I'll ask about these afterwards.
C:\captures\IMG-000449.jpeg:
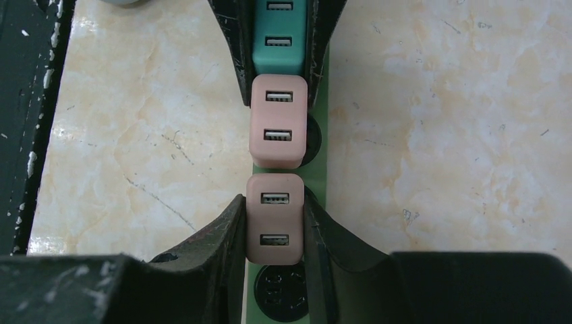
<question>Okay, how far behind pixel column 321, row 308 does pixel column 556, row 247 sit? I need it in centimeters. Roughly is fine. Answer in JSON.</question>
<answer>{"estimate_cm": 11}</answer>
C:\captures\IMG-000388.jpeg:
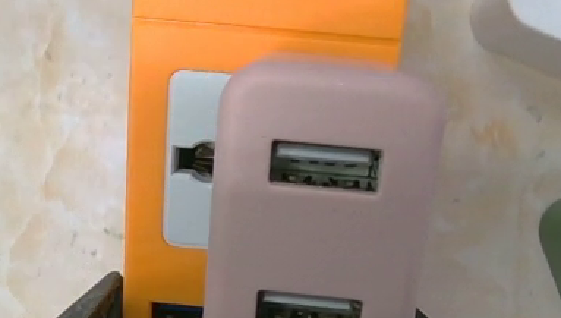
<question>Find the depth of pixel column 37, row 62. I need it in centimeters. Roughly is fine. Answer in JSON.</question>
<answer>{"estimate_cm": 20}</answer>
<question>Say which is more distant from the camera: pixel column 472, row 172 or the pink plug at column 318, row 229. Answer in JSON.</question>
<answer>{"estimate": "pixel column 472, row 172"}</answer>
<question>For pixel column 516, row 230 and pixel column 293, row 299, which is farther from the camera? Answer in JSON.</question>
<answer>{"estimate": "pixel column 516, row 230"}</answer>
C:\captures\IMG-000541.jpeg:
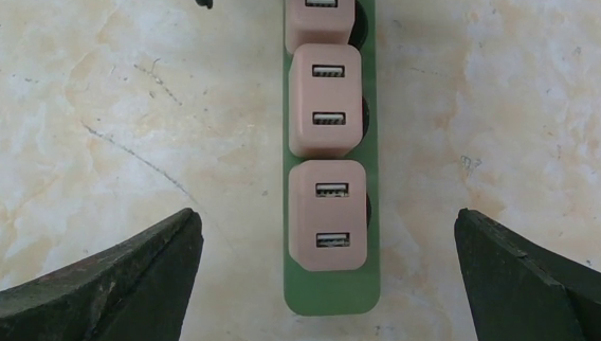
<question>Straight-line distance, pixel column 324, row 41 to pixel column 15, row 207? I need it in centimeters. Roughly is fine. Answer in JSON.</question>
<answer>{"estimate_cm": 18}</answer>
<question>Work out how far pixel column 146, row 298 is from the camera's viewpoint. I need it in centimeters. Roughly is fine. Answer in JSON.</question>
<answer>{"estimate_cm": 11}</answer>
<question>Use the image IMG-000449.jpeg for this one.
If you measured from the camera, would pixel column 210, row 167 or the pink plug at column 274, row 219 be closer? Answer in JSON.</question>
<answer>{"estimate": "pink plug at column 274, row 219"}</answer>
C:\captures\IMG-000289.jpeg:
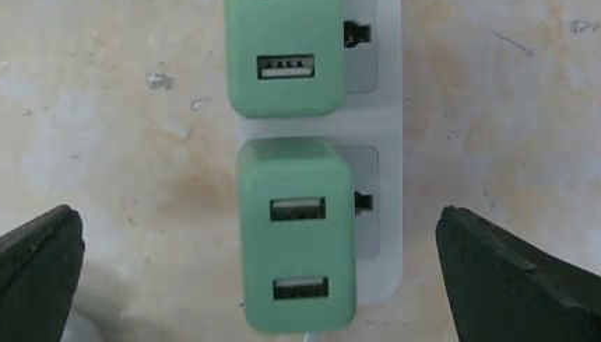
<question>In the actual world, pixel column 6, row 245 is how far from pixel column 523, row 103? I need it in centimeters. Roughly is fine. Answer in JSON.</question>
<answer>{"estimate_cm": 17}</answer>
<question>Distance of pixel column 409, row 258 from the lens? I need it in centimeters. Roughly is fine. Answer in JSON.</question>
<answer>{"estimate_cm": 22}</answer>
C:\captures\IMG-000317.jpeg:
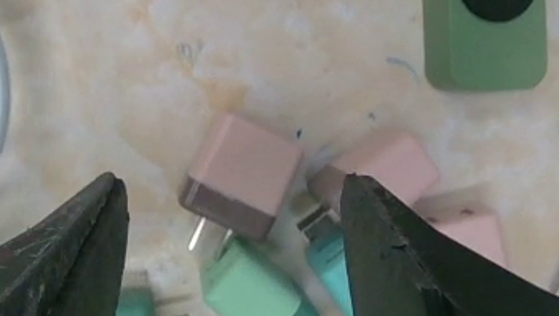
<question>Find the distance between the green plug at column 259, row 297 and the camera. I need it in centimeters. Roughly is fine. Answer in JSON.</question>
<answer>{"estimate_cm": 28}</answer>
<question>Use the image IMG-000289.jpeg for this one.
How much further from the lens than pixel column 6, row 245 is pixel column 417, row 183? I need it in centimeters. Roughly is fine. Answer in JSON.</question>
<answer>{"estimate_cm": 10}</answer>
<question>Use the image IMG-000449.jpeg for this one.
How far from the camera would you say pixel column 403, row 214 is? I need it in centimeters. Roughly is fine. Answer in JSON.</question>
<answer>{"estimate_cm": 21}</answer>
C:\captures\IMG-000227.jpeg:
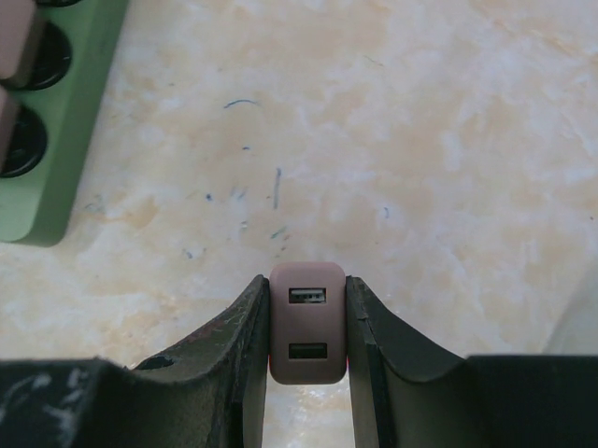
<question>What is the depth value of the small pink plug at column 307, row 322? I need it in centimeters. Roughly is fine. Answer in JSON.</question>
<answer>{"estimate_cm": 13}</answer>
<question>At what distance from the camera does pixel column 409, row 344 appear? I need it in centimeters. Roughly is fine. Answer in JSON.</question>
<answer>{"estimate_cm": 8}</answer>
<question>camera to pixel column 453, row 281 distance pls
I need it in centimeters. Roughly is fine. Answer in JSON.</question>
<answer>{"estimate_cm": 24}</answer>
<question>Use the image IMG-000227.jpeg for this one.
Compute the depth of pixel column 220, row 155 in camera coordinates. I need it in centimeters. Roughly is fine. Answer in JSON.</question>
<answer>{"estimate_cm": 24}</answer>
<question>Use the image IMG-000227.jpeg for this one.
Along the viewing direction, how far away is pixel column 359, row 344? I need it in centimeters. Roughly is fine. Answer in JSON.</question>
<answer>{"estimate_cm": 9}</answer>
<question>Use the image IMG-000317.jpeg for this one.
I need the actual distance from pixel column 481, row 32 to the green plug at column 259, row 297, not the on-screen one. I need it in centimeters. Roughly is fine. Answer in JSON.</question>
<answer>{"estimate_cm": 15}</answer>
